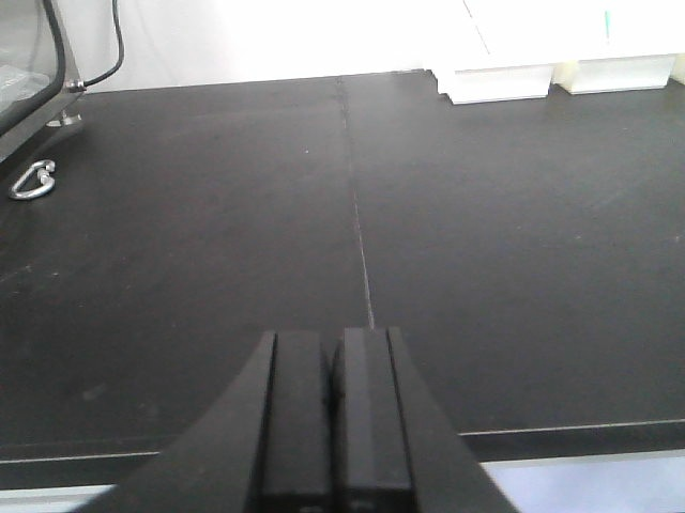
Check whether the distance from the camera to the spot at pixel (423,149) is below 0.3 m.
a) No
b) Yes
a)
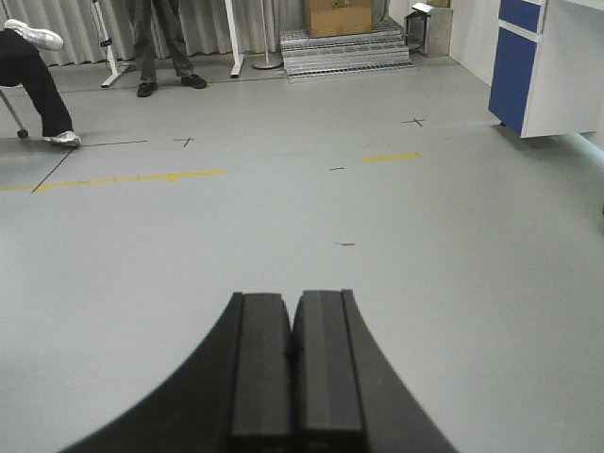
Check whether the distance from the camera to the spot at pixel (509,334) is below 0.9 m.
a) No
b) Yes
a)
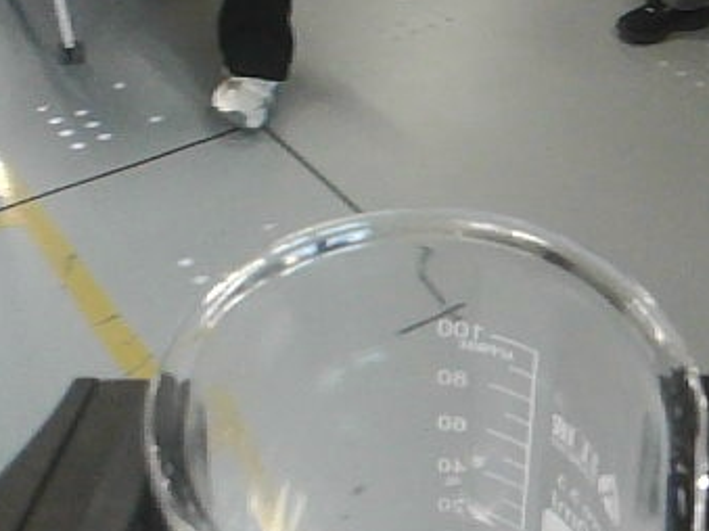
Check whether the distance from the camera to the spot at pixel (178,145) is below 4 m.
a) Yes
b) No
a)
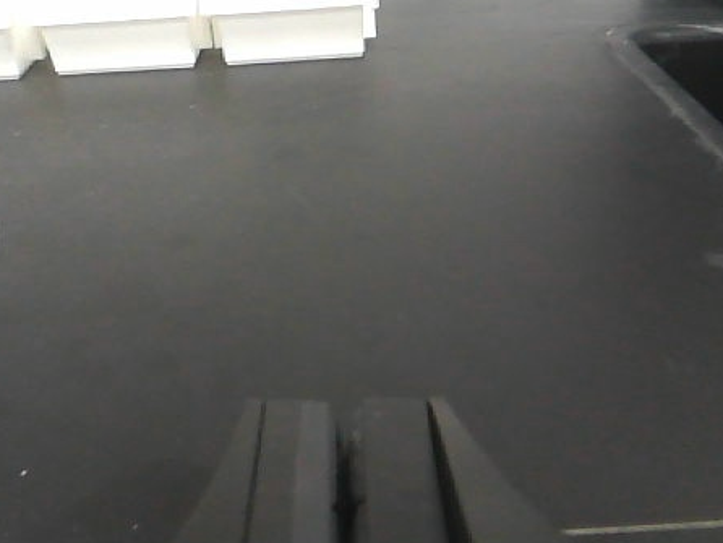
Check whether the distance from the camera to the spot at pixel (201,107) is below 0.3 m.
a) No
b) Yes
a)
